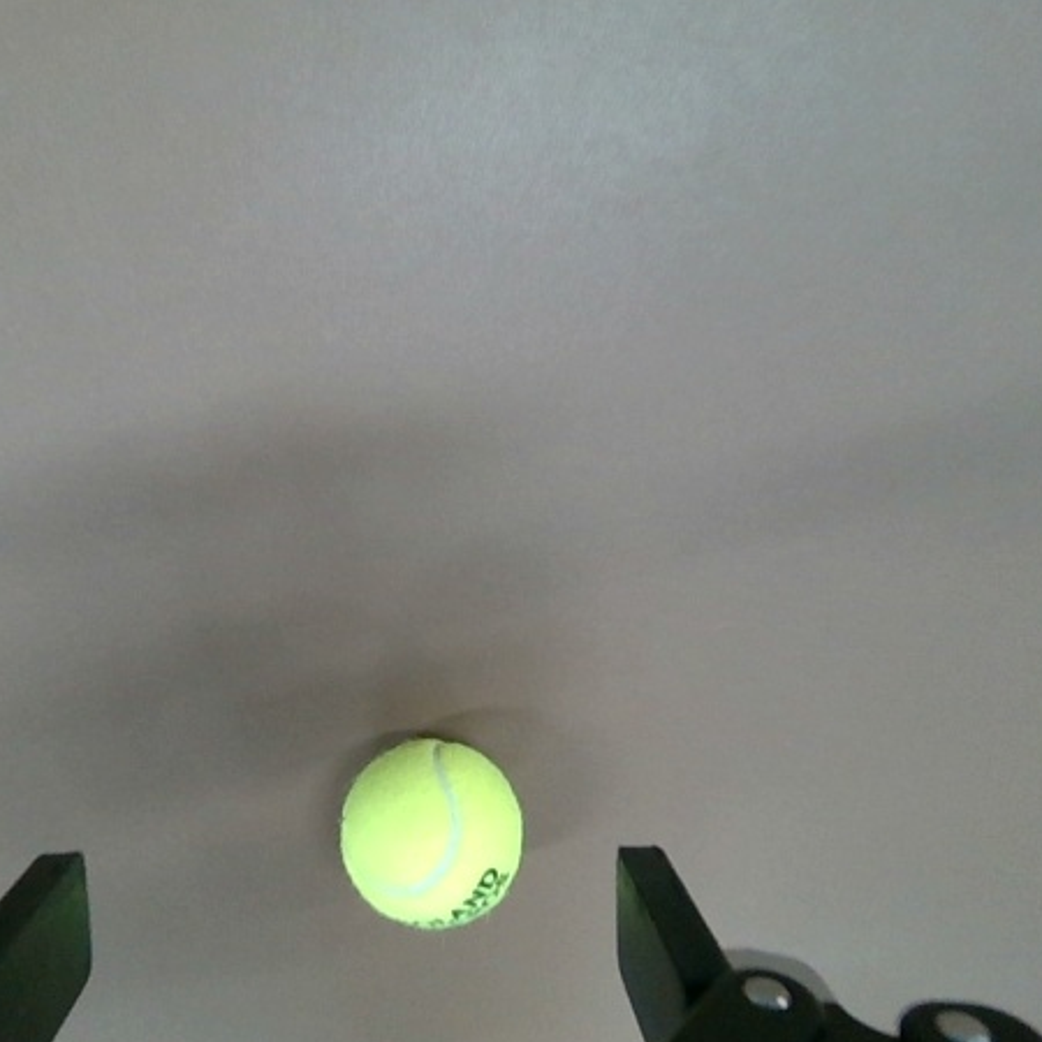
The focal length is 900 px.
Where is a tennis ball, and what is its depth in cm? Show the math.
Position in the image: (431, 827)
Endpoints: (430, 737), (430, 929)
Span in pixels = 929 - 737 = 192 px
Physical span ~ 6.6 cm
Depth = focal length * physical span / span in pixels = 900 * 6.6 / 192 = 30.9 cm
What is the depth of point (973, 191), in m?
0.299
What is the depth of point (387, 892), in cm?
31.0
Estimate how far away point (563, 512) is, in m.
0.329
